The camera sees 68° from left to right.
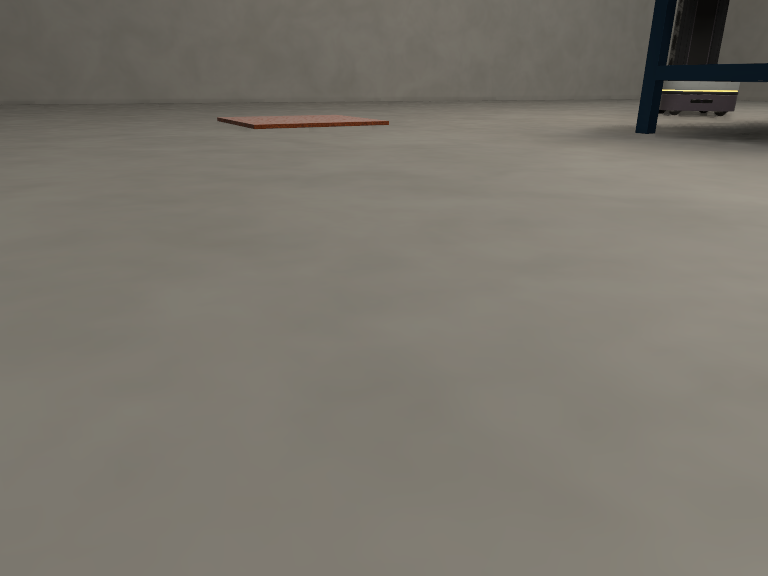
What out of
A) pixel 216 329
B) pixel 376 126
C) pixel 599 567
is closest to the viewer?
pixel 599 567

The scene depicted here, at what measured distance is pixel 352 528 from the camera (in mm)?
276

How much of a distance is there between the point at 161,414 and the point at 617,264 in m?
0.54

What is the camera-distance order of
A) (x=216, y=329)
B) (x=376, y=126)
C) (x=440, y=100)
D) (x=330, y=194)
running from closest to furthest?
1. (x=216, y=329)
2. (x=330, y=194)
3. (x=376, y=126)
4. (x=440, y=100)

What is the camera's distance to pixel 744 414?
0.38 meters

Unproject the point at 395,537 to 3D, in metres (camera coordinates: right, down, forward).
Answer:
(0.005, 0.118, 0.271)

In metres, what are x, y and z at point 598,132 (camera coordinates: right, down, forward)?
(0.958, -0.695, 2.560)

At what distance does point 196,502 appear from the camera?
0.958ft

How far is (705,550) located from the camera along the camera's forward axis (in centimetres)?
26.5

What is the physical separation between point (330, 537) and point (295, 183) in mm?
1007

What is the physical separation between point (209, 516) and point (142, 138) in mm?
2089

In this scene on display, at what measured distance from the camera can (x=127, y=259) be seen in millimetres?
685

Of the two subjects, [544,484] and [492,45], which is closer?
[544,484]

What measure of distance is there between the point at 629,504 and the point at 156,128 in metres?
2.64

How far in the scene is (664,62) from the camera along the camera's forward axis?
2426mm

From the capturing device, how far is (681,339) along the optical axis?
1.590ft

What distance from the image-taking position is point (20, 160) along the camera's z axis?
4.931 ft

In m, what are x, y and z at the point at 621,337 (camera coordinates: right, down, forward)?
(0.202, 0.042, 0.487)

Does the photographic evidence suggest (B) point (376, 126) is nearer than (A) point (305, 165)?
No

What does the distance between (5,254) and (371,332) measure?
0.50 metres

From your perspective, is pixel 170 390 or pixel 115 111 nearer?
pixel 170 390

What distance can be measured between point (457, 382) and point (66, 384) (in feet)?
0.91

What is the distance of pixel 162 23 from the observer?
5.04 metres
